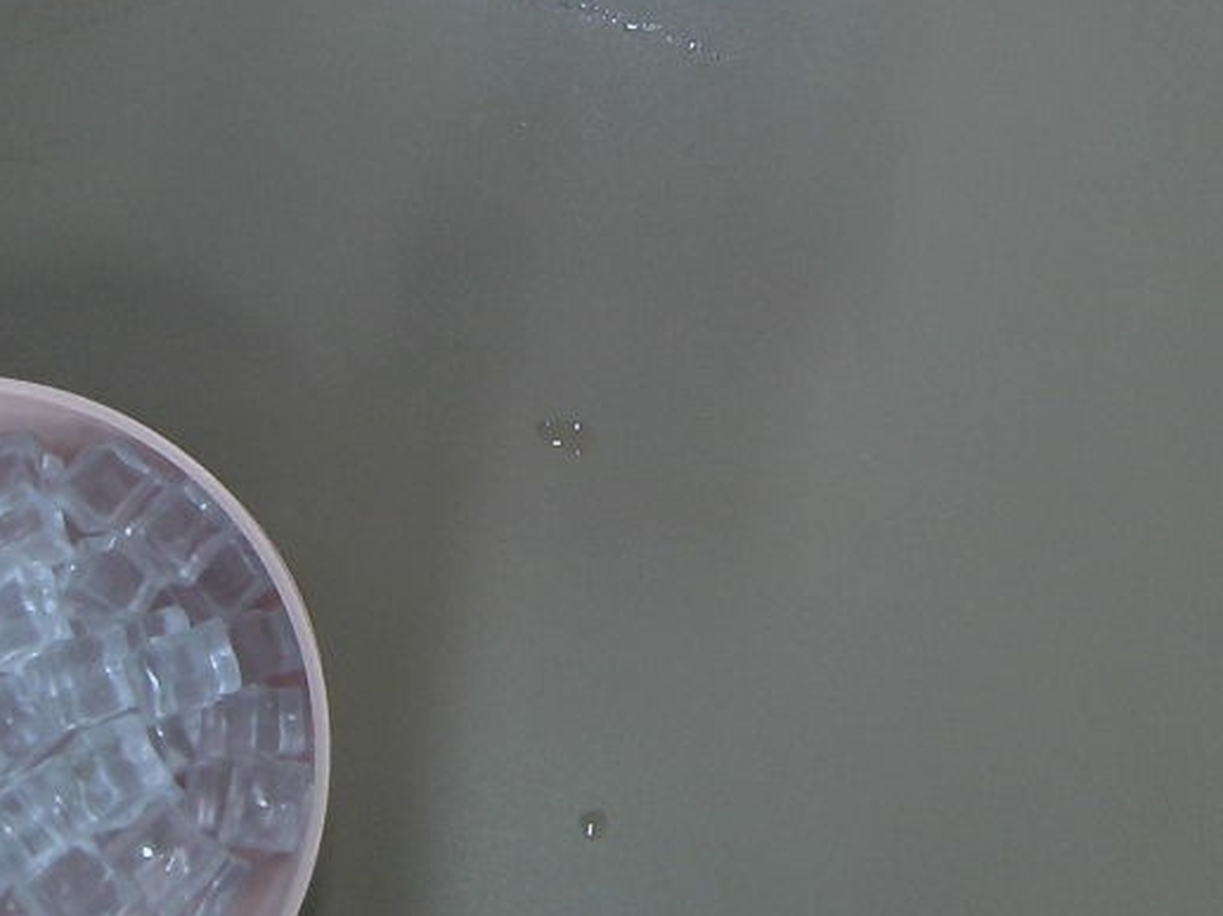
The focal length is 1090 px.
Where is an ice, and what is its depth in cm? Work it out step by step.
Position in the image: (180, 671)
Endpoints: (172, 635), (196, 705)
Apparent size = √((196 − 172)² + (705 − 635)²) = 74 px
Real size ≈ 2.1 cm
Depth = focal length × real size ÷ apparent size = 1090 × 2.1 ÷ 74 = 30.9 cm
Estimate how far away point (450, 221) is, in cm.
39.6
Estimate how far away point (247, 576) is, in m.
0.323
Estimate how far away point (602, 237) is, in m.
0.400
